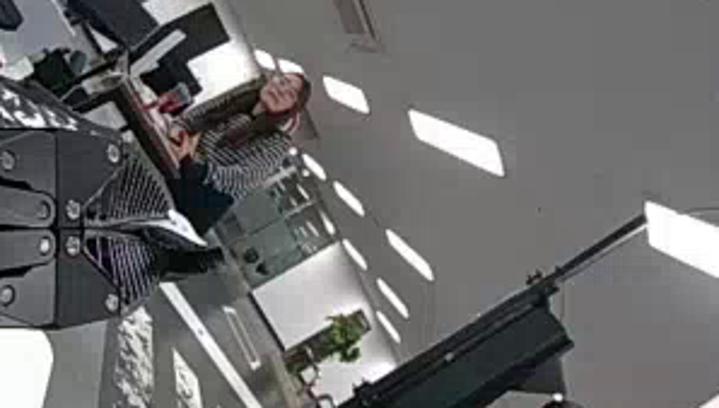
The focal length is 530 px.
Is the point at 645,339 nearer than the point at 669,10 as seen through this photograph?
No

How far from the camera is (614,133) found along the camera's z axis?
2.495m

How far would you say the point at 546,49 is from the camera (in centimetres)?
268.8

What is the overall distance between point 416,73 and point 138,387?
120.86 inches

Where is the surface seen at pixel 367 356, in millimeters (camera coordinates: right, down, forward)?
(125, 2420, 8252)

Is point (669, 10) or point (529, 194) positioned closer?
point (669, 10)

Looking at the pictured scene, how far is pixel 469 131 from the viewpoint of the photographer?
12.736 feet

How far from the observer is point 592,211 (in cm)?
294.6

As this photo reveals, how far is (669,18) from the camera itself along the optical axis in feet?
6.378

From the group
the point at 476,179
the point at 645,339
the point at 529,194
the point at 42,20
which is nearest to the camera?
the point at 42,20

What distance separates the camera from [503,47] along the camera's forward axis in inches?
119.49

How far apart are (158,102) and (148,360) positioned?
203.8 centimetres

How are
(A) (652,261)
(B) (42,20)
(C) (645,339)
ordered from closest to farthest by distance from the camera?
1. (B) (42,20)
2. (A) (652,261)
3. (C) (645,339)

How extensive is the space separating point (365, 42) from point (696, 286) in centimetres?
336.4

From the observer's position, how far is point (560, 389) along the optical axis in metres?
1.980

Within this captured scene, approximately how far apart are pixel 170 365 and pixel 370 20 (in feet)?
10.751

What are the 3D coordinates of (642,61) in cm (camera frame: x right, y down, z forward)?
(112.7, -56.7, 214.1)

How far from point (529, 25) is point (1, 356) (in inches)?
106.73

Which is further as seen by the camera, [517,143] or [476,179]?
[476,179]

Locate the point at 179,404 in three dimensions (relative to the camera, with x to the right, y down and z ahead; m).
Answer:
(-1.208, 1.345, 3.413)

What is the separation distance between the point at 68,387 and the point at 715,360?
10.050 feet

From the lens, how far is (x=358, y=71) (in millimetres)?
5564

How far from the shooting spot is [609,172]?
104.63 inches
